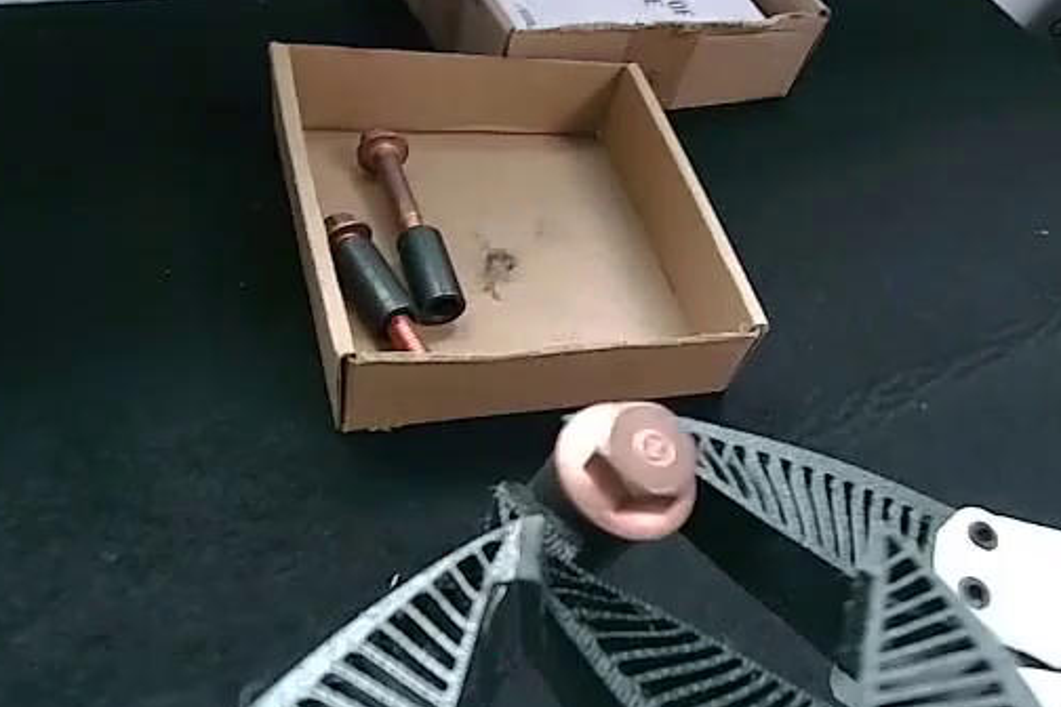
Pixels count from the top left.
open gripper how much for the bolt? No need to be exact. Reply in plain English.
The bolt is approximately 0.02 metres in width.
From the camera, how far is the bolt? No need to be exact. Reply in plain English.
The range from the camera to the bolt is 0.12 metres.
